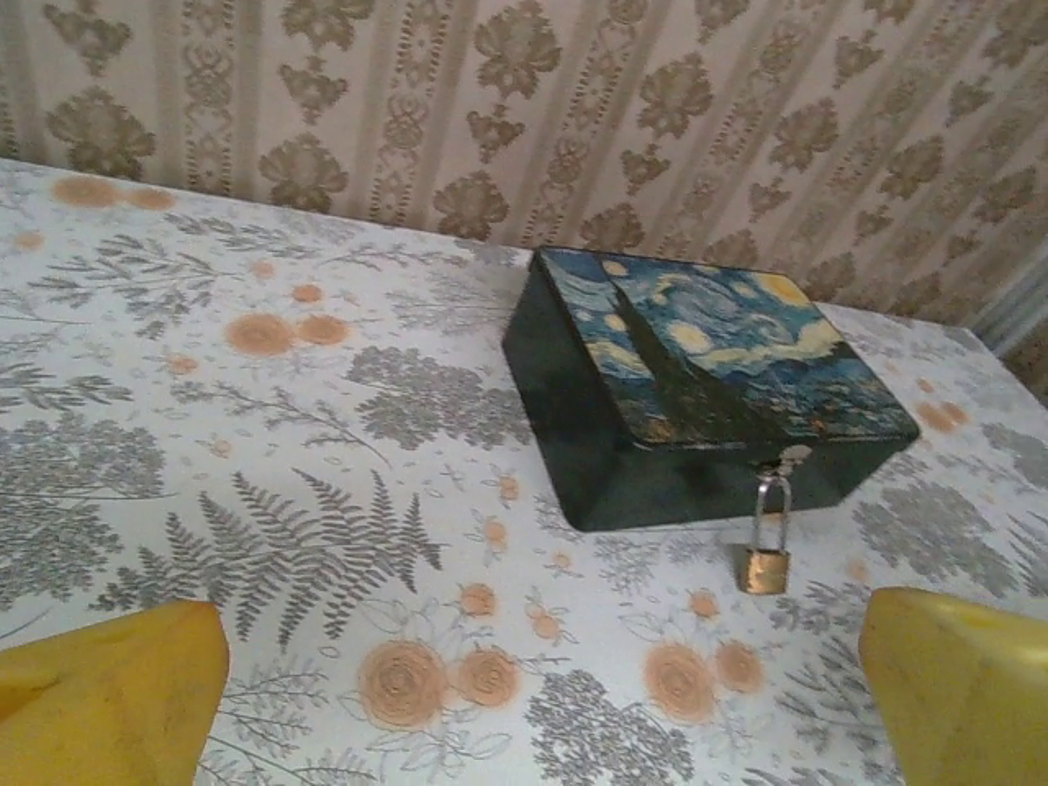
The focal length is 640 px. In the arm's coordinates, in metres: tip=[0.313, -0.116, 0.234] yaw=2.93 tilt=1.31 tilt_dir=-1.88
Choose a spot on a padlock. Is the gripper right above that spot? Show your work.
Padlock: pixel (762, 554)
Spot straight below the gripper: below the picture
Offset right in the picture ~ 0.211 m
Offset up in the picture ~ 0.179 m
Picture right, in the arm's axes = (cos(yaw), sin(yaw)) = (cos(2.93), sin(2.93)) = (-0.978, 0.210)
Picture up, in the arm's axes = (-sin(yaw), cos(yaw)) = (-0.210, -0.978)
Move = offset right * picture right + offset up * picture up = 0.211 * (-0.978, 0.210) + 0.179 * (-0.210, -0.978) = (-0.244, -0.131) m
Target = tip + move = (0.313, -0.116) + (-0.244, -0.131) = (0.069, -0.247) m
Distance to move = sqrt((-0.244)**2 + (-0.131)**2) = 0.277 m
Lined up (within 0.02 m)? 0.277 >= 0.02, so no
